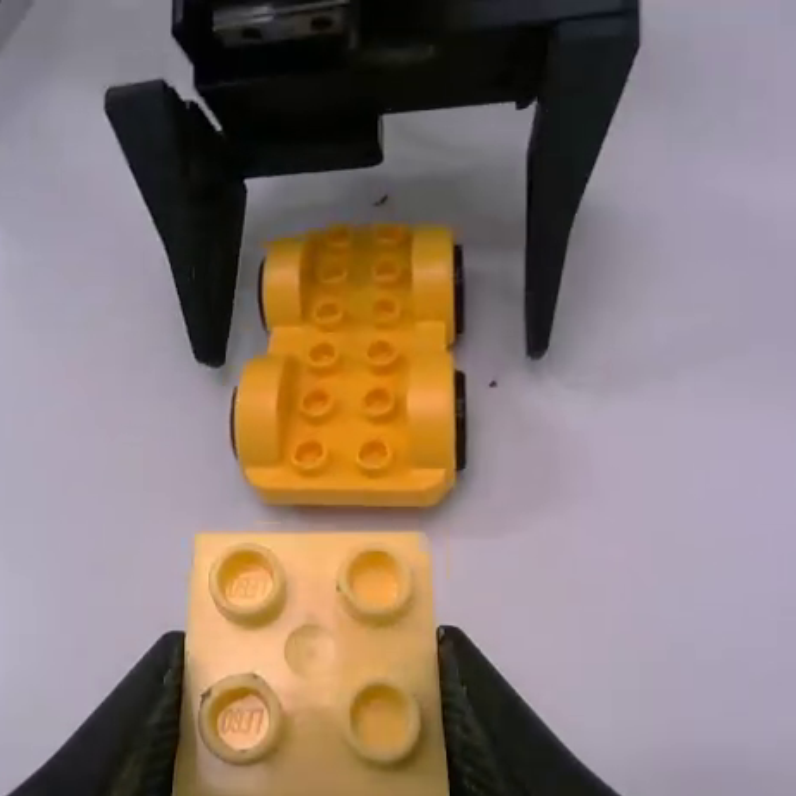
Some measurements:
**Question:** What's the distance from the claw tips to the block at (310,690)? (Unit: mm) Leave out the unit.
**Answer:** 8

